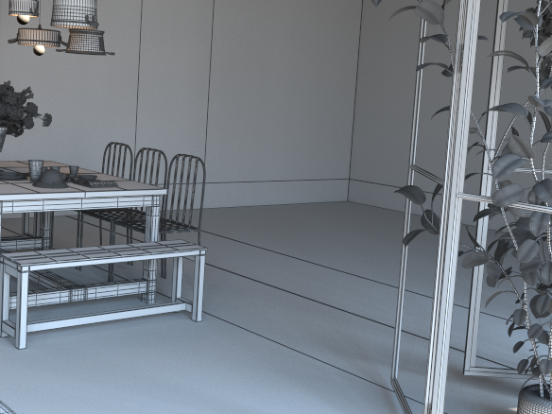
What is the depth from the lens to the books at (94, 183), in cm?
556.3
